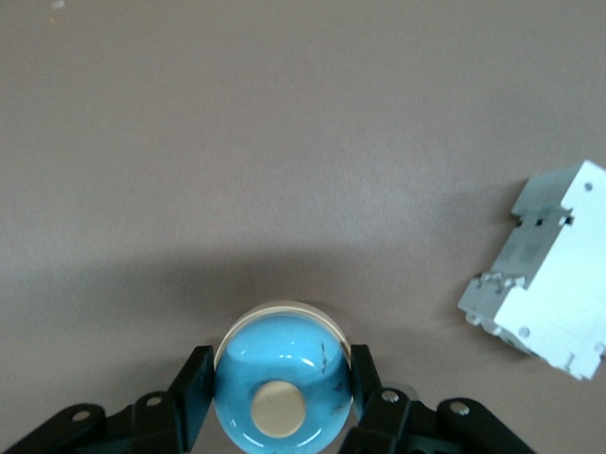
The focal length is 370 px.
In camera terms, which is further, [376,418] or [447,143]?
[447,143]

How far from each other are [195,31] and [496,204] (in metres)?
0.167

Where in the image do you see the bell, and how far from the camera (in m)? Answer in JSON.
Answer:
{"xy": [281, 375], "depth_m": 0.134}

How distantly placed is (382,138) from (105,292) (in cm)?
15.0

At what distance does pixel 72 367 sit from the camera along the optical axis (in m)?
0.171

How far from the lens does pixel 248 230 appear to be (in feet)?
0.568

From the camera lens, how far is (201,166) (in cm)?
17.4

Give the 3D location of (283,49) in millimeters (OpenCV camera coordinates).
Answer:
(-10, -87, 176)

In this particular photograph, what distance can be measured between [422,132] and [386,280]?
2.85 inches

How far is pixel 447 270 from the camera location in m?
0.172

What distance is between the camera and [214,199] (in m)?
0.174

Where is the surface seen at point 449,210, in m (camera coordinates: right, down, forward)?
(0.068, -0.009, 0.173)

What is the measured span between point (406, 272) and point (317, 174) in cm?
6.3

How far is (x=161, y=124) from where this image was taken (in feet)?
0.574

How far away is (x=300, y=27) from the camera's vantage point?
17.7 cm

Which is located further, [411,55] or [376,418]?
[411,55]

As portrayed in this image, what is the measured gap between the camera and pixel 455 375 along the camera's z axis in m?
0.171
